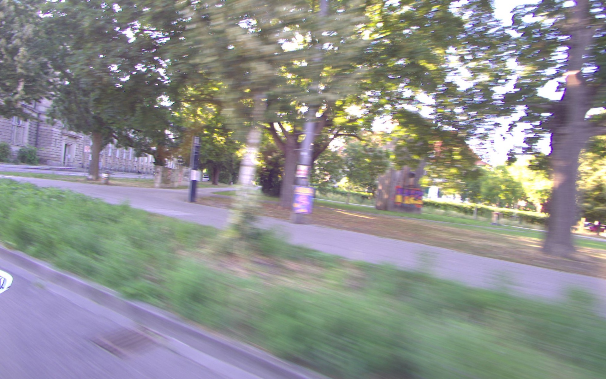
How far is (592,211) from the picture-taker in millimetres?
27754

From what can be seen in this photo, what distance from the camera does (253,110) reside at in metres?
5.23

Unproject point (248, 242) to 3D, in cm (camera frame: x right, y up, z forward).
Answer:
(-102, -79, 570)

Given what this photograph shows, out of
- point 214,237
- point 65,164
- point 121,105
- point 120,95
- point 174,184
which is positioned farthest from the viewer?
point 65,164

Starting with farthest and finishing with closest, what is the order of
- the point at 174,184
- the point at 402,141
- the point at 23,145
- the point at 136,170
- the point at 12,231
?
the point at 136,170 → the point at 23,145 → the point at 174,184 → the point at 402,141 → the point at 12,231

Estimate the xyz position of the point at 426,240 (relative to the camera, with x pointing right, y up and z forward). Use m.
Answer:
(4.03, -1.35, 10.26)

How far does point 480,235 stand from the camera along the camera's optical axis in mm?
13850

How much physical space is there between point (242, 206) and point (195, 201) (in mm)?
10176

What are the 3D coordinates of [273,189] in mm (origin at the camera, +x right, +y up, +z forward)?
(-2833, 789, 28558)

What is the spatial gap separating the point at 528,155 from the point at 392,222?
23.9 ft

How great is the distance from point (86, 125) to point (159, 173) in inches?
194

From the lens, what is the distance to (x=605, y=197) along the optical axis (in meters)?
26.8

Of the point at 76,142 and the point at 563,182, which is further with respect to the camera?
the point at 76,142

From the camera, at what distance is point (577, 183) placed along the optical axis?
8455 millimetres

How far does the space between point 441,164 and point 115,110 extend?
48.3ft

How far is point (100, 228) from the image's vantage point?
566cm

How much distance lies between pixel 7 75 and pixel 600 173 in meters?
39.8

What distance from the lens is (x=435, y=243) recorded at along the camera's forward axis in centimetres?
994

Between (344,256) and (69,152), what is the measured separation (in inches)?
2118

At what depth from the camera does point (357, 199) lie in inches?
1588

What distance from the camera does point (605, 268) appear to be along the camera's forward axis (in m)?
7.66

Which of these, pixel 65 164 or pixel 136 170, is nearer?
pixel 65 164

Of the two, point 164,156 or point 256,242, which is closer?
point 256,242
